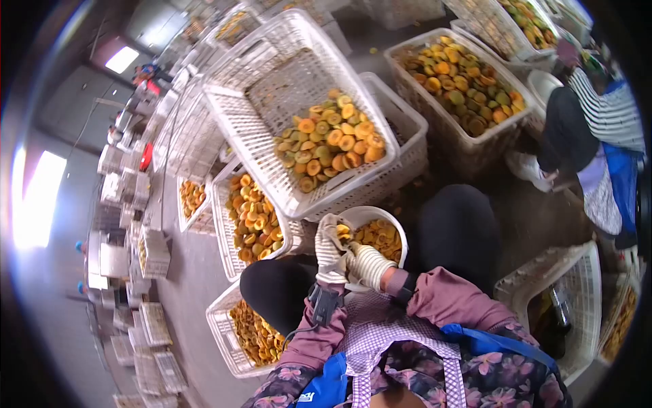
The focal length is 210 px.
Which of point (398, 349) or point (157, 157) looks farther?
point (157, 157)

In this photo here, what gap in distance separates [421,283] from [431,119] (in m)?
0.601

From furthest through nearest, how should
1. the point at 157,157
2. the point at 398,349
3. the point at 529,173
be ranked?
the point at 157,157 → the point at 529,173 → the point at 398,349

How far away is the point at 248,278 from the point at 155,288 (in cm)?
271.1

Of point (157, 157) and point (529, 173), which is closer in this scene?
point (529, 173)

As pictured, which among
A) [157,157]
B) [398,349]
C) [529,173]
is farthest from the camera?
[157,157]

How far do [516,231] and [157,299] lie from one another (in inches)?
131.85

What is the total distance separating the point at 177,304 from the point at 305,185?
1.844 m

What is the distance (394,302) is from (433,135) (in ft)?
2.141

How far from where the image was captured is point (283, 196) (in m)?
0.614

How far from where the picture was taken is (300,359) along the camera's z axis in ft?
1.026

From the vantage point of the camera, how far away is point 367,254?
0.394 meters

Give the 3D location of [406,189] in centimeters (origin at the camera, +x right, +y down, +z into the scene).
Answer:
(29.5, -7.9, 82.4)

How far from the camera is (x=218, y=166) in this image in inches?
42.20

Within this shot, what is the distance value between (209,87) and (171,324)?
7.570ft

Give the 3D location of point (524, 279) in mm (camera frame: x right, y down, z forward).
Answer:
(606, 227, 425)

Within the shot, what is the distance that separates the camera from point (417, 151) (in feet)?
2.058

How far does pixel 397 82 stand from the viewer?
71.8 cm

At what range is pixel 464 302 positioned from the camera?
0.277 meters

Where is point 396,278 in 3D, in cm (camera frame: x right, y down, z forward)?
(11.2, 12.7, 35.4)

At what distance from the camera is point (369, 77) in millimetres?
623

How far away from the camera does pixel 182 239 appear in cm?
147.9
